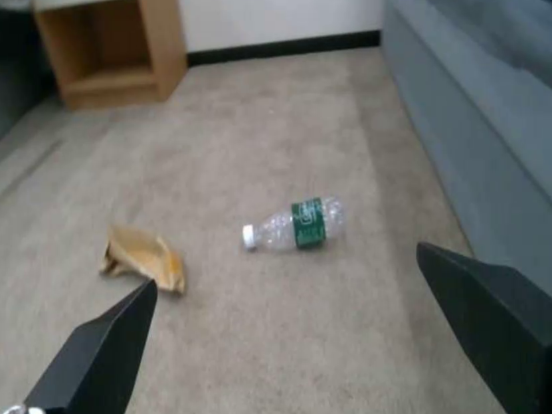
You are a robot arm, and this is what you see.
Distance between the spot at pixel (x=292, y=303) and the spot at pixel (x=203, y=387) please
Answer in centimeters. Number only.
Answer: 15.9
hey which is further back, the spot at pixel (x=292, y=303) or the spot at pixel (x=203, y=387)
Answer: spot at pixel (x=292, y=303)
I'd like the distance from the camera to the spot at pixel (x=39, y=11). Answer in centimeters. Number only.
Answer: 105.2
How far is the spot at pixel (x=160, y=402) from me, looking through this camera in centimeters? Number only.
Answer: 41.7
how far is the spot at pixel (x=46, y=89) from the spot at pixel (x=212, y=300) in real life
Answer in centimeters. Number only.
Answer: 136.0
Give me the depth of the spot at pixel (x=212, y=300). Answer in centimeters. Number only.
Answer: 52.6
